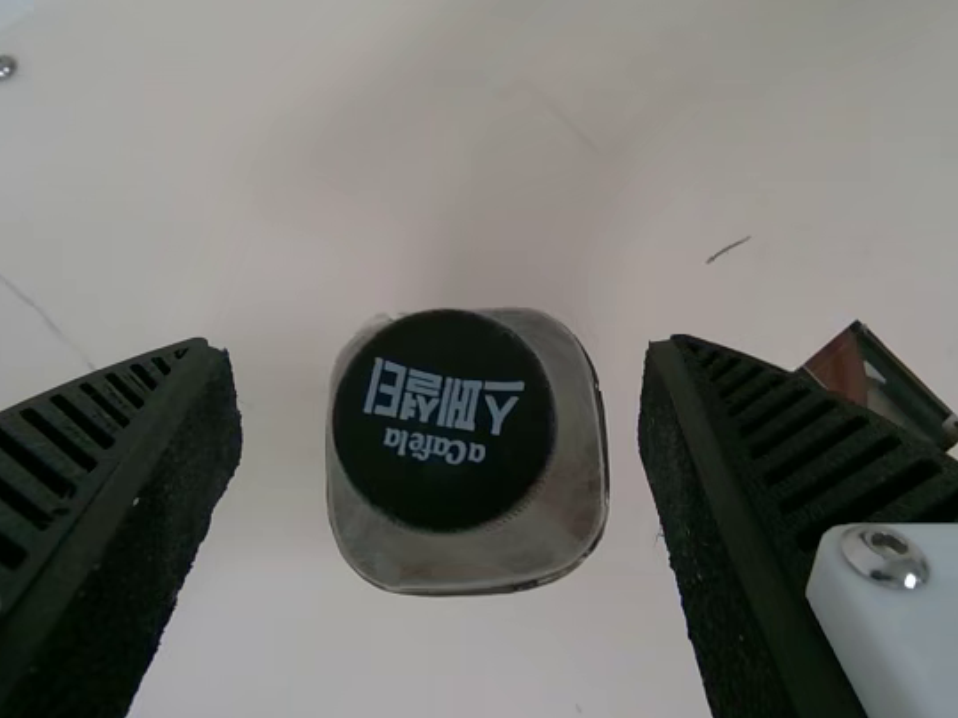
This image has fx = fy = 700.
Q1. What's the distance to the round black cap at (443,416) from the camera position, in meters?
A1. Approximately 0.117 meters.

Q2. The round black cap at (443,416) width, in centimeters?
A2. Approximately 3.7 centimeters.

